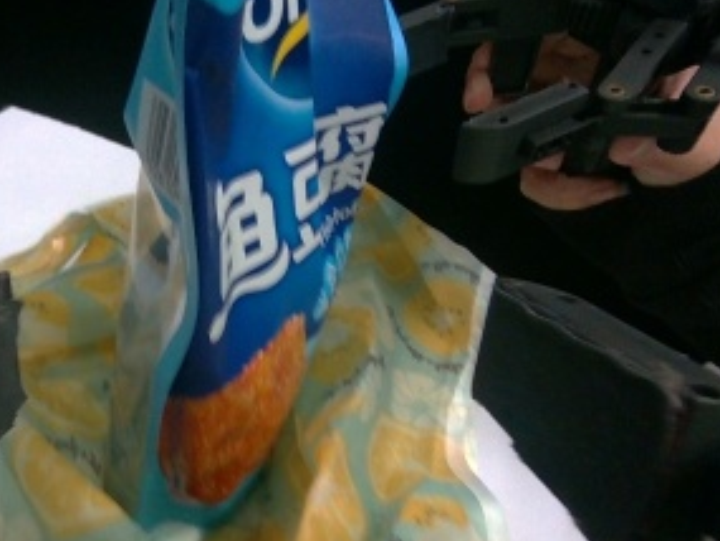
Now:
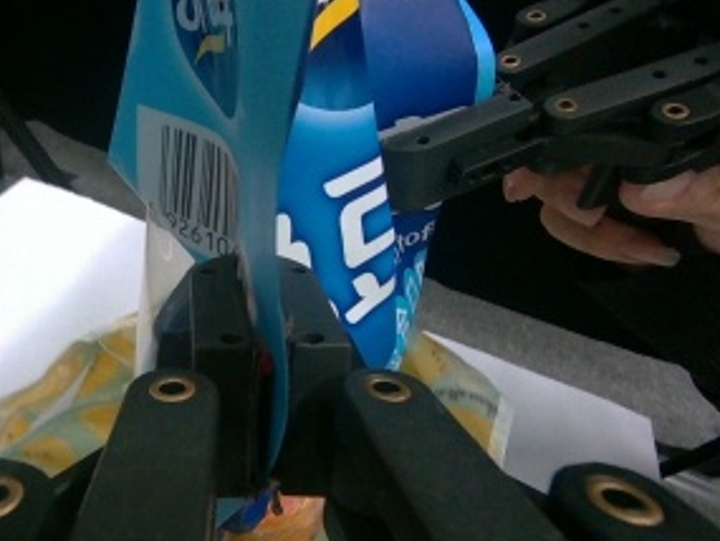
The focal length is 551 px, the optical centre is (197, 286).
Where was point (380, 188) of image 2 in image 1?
moved
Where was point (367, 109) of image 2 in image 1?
moved
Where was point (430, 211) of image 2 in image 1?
moved
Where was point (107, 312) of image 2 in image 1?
hidden
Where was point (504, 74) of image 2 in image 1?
moved
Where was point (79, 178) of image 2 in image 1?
hidden
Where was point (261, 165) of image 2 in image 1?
moved
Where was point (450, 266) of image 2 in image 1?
hidden
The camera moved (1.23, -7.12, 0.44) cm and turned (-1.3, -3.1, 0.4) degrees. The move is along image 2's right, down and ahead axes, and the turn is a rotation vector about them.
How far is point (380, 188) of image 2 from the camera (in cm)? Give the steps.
Same point in image 1: it moved, so can't triangulate
Depth ≈ 14.4 cm
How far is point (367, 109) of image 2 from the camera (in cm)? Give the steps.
Same point in image 1: it moved, so can't triangulate
Depth ≈ 13.6 cm
